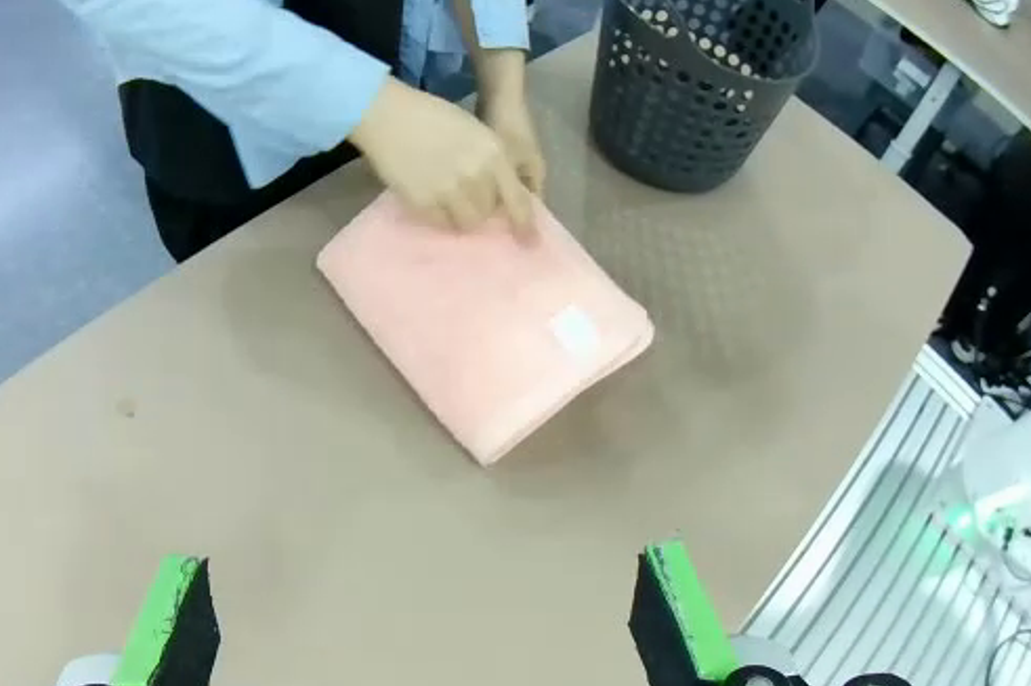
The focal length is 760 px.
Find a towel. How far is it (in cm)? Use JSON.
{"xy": [481, 322], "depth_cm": 63.1}
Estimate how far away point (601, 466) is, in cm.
64.0
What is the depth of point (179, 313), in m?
0.682
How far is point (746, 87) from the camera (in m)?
0.652
